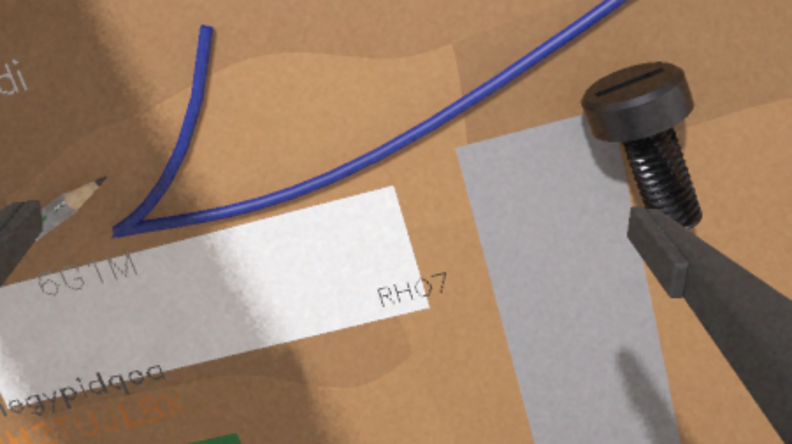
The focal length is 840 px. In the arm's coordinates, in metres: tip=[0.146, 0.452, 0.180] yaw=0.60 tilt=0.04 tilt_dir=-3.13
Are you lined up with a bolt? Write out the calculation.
Bolt: pixel (647, 121)
Where the gripper would land: (349, 62)
Offset right in the image ≈ 0.084 m
Offset up in the image ≈ -0.008 m
Image right, in the arm's axes = (cos(yaw), sin(yaw)) = (cos(0.60), sin(0.60)) = (0.825, 0.565)
Image up, in the arm's axes = (-sin(yaw), cos(yaw)) = (-0.565, 0.825)
Move = offset right * image right + offset up * image up = 0.084 * (0.825, 0.565) + (-0.008) * (-0.565, 0.825) = (0.074, 0.041) m
New position = tip + move = (0.146, 0.452) + (0.074, 0.041) = (0.220, 0.493) m
Distance to move = sqrt(0.074^2 + 0.041^2) = 0.085 m
Lined up (within 0.02 m)? 0.085 >= 0.02, so no
